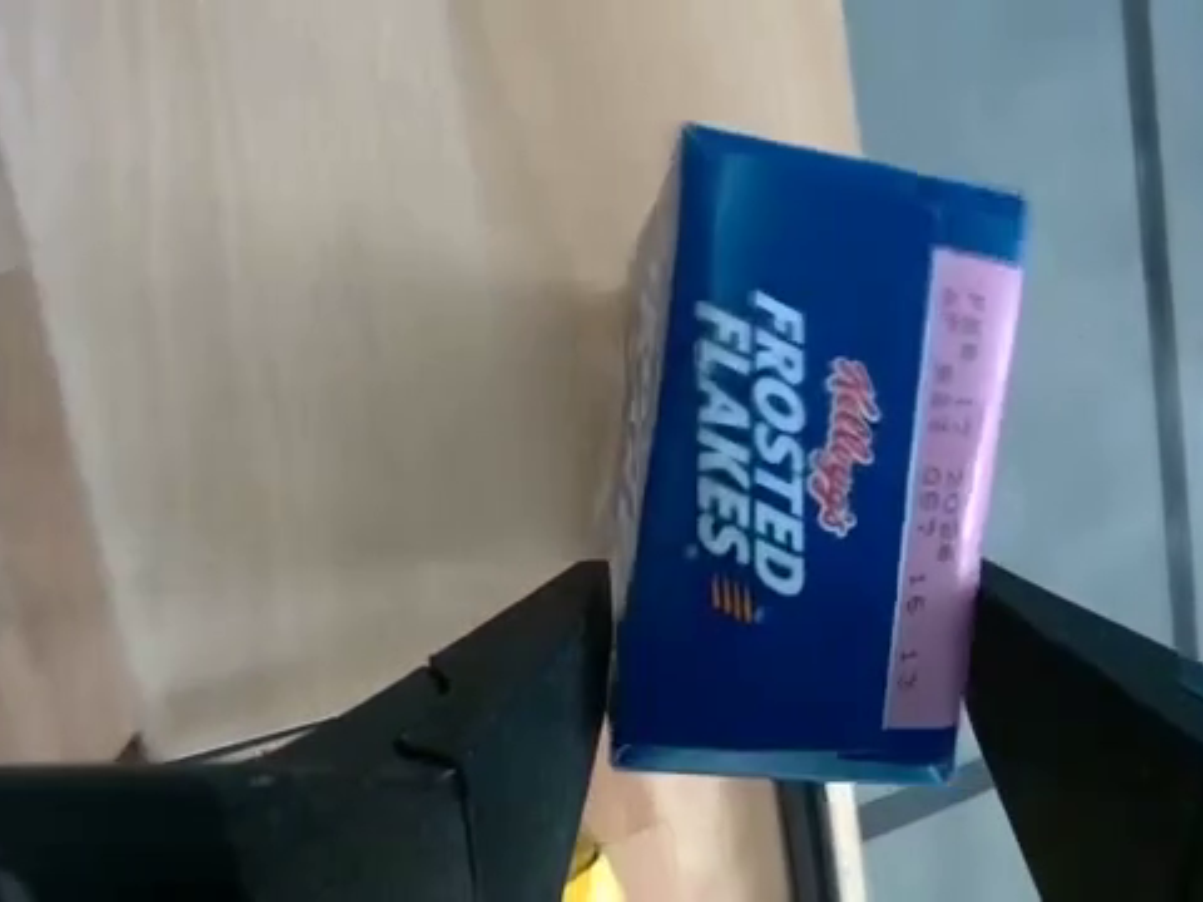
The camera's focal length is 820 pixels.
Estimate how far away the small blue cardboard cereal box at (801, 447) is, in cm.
9.1
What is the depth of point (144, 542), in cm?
17.0
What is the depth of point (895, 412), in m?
0.090
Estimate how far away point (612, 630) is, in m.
0.103
